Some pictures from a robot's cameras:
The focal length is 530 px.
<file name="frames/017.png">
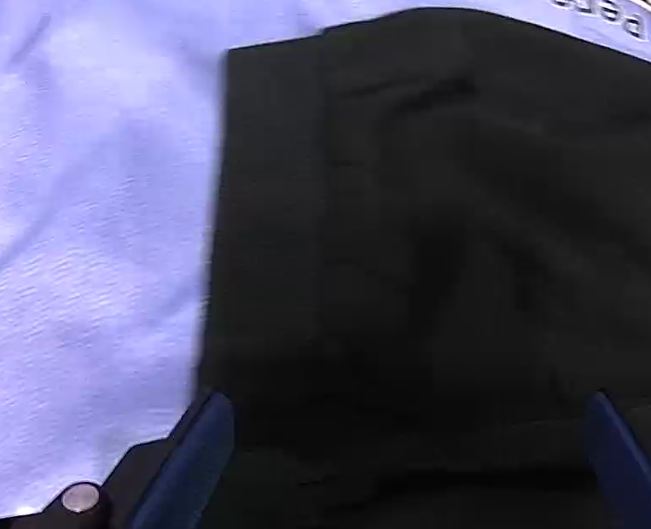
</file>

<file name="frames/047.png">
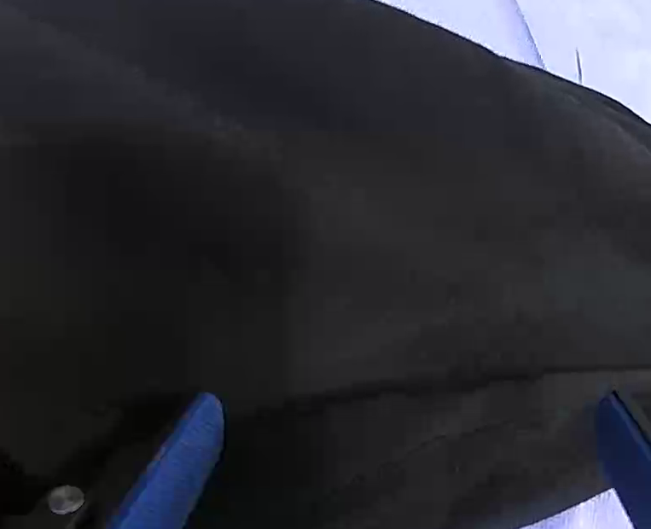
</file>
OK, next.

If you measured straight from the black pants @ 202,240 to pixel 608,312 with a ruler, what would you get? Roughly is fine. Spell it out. Fifteen centimetres.
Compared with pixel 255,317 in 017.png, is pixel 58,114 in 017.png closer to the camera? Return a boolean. False
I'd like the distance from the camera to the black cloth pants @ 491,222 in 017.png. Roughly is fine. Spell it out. Sixteen centimetres.
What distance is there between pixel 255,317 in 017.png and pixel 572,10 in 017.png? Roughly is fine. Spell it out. Twenty-one centimetres.
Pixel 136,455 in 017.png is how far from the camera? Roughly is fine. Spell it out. Nine centimetres.
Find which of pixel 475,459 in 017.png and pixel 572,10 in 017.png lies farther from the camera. Pixel 572,10 in 017.png.
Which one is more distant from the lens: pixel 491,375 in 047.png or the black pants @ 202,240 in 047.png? Pixel 491,375 in 047.png.
